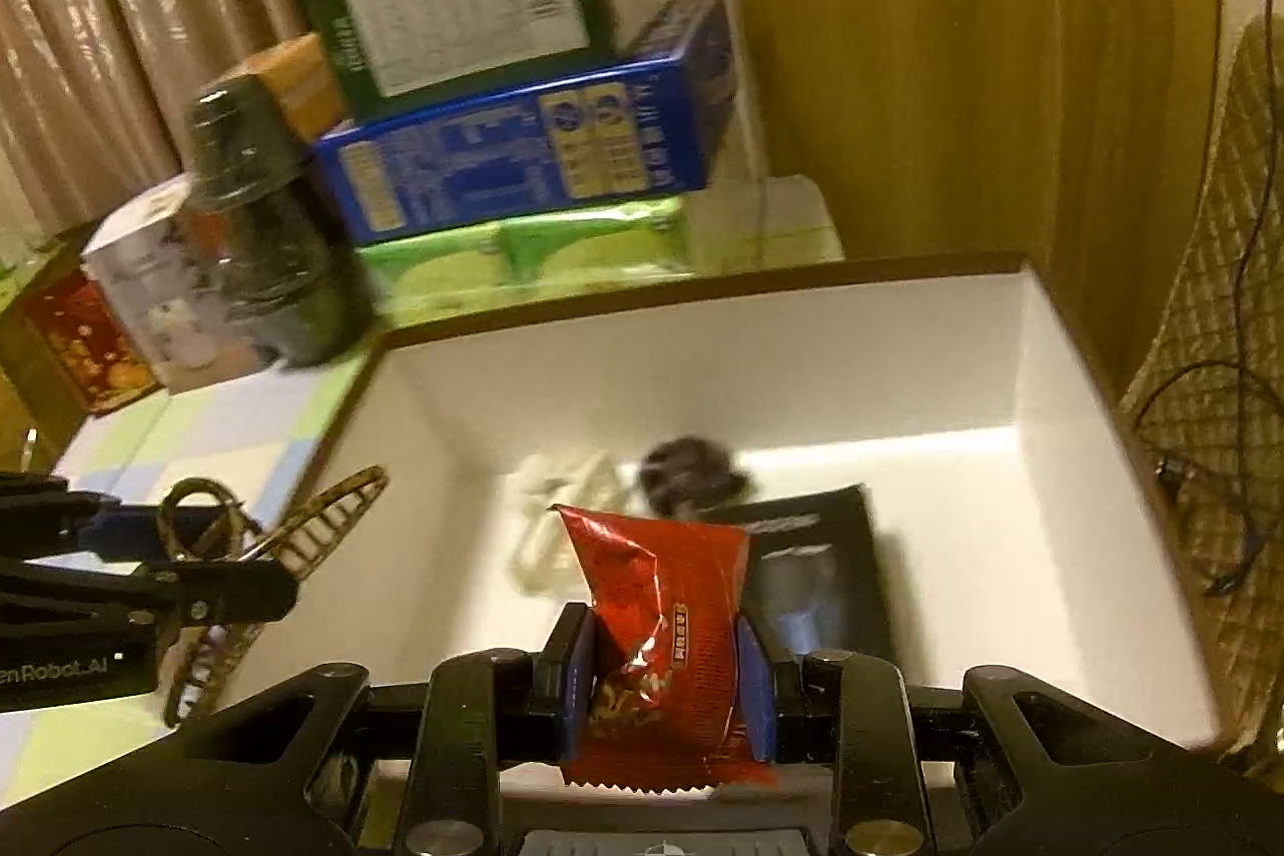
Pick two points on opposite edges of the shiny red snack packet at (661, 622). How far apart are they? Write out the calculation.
True size: about 4.8 cm
Edges: (658, 520), (666, 789)
Size in pixels = sqrt((666 - 658)^2 + (789 - 520)^2) = 269 px
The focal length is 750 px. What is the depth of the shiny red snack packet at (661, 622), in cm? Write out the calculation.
Depth = focal length * true size / size in pixels = 750 * 4.8 / 269 = 13.4 cm
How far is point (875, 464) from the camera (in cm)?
38.1
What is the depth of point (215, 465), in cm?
52.1
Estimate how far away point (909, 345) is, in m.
0.346
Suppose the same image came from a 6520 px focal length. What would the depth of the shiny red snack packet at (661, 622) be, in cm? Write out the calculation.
Depth = focal length * true size / size in pixels = 6520 * 4.8 / 269 = 116.3 cm
